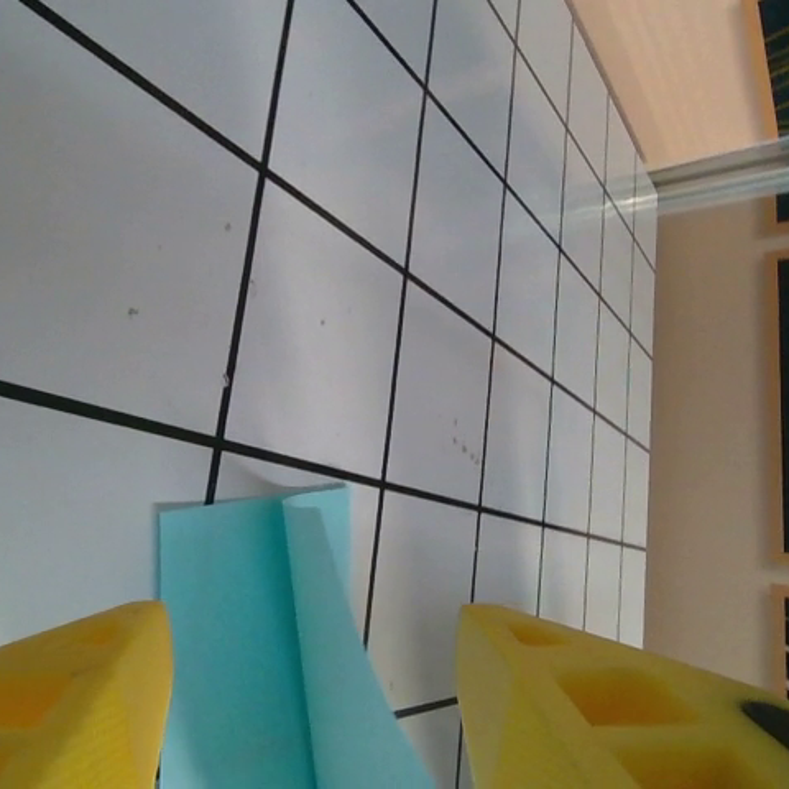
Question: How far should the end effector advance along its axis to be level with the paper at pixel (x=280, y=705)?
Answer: 9.1cm

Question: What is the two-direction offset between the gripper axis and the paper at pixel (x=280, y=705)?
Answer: left by 1.0cm and down by 13.1cm

